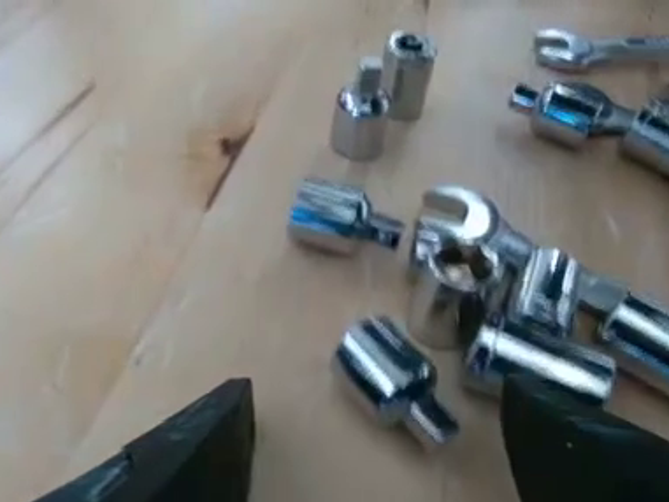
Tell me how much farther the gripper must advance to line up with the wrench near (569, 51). 5.2 inches.
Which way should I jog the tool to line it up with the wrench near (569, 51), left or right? Right.
